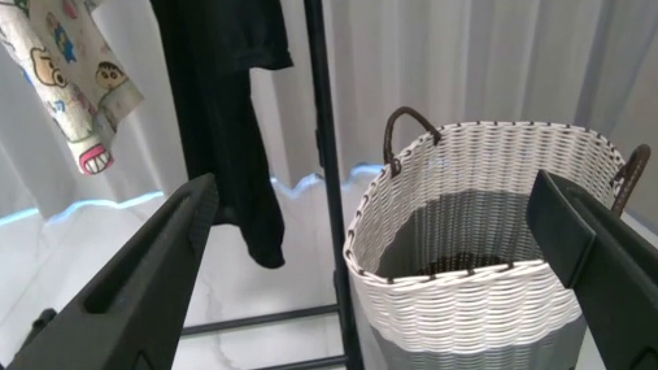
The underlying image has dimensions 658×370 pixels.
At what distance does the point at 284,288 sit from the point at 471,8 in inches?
34.13

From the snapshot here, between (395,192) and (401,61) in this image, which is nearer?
(395,192)

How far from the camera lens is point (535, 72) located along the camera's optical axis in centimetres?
118.9

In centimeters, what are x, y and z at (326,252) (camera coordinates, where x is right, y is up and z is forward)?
(-0.6, -18.7, 116.7)

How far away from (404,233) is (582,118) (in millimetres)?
890

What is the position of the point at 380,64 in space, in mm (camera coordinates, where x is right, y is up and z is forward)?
(142, 327, 1145)

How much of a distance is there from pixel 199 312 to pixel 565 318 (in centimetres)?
82.6

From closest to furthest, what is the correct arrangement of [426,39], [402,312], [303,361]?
[402,312] < [303,361] < [426,39]

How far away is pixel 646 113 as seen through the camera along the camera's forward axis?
44.60 inches

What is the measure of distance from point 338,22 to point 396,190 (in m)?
0.575

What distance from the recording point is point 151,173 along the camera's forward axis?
1284mm

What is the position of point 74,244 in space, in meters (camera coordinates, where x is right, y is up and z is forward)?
(-0.749, -0.176, 1.252)

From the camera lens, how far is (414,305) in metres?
0.473

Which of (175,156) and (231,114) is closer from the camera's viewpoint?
(231,114)

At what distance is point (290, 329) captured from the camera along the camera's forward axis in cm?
97.5

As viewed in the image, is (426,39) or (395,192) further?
(426,39)

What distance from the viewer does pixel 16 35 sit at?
1.398 feet

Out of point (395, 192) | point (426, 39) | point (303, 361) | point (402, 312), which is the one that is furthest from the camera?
point (426, 39)

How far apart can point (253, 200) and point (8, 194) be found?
1039mm

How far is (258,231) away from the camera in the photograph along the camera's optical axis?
0.679m

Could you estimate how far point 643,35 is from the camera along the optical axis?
1.135 m

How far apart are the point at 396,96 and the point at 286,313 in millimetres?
662

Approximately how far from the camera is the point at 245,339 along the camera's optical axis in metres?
0.963
